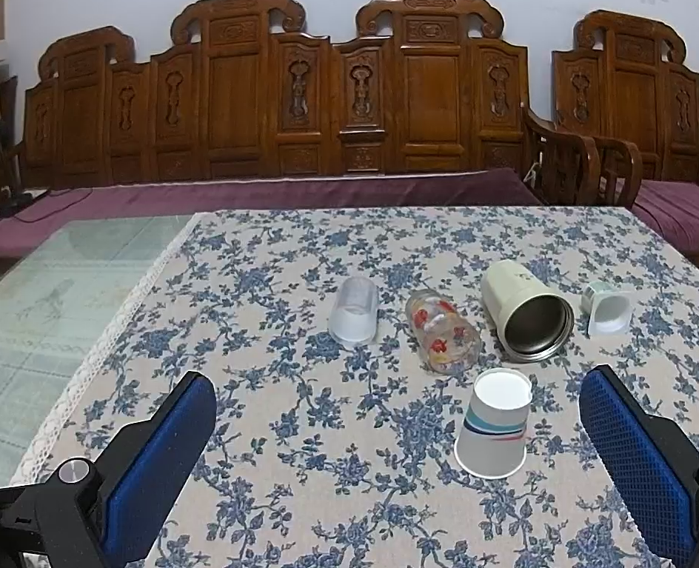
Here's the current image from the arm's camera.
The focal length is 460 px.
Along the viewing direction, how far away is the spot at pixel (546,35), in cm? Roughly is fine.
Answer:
Approx. 138 cm
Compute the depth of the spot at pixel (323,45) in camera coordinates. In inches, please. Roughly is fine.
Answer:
Approx. 57 in
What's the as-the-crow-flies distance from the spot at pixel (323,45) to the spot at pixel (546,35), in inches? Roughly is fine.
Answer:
Approx. 33 in
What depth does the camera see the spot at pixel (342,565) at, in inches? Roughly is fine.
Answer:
Approx. 12 in
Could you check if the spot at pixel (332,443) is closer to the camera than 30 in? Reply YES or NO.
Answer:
YES
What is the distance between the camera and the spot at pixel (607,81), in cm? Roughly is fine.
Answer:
Approx. 138 cm
